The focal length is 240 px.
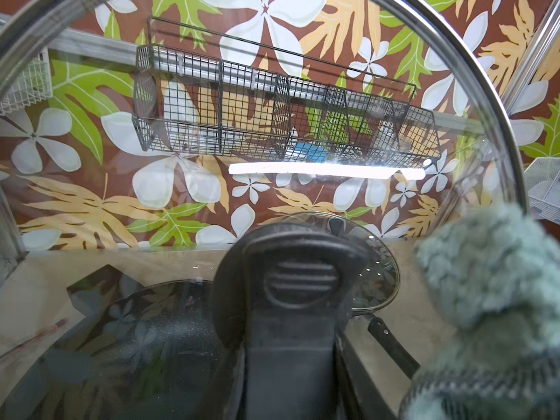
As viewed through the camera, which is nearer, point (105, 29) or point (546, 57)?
point (105, 29)

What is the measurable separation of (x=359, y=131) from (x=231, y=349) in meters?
0.599

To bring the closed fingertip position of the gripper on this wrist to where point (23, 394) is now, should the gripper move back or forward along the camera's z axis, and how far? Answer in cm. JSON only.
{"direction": "forward", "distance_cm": 18.0}

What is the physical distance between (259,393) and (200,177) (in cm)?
53.8

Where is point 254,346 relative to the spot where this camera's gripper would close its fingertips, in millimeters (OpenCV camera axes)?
(-13, -10, -22)

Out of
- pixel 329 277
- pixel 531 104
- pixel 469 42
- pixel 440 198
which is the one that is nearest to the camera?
pixel 329 277

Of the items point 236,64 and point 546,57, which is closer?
point 236,64

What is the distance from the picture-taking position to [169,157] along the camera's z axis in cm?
52.3

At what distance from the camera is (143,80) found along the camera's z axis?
438 millimetres

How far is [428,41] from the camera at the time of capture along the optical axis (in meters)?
0.119

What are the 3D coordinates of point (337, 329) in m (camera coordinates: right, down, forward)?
(0.020, 0.037, 0.078)

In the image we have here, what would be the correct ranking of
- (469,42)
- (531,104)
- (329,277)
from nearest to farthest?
(329,277) < (469,42) < (531,104)

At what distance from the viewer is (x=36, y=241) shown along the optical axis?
0.548m

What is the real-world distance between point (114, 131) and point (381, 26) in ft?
1.902

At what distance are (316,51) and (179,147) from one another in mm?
344

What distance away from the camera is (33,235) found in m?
0.540

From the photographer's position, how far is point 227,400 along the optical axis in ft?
0.204

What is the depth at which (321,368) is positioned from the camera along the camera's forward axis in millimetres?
73

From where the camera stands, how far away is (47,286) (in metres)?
0.470

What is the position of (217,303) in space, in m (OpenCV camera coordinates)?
(-0.022, 0.031, 0.086)

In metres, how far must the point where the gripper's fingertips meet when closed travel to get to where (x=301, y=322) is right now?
0.027

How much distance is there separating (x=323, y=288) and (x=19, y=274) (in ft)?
2.165

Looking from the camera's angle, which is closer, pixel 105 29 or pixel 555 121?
pixel 105 29

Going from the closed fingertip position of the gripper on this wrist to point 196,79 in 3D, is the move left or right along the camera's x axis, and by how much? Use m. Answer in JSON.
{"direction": "left", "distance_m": 0.165}

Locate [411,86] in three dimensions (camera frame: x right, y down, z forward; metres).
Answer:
(0.329, -0.290, 0.564)

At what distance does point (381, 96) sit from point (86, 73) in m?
0.598

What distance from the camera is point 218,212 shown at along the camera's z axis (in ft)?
2.039
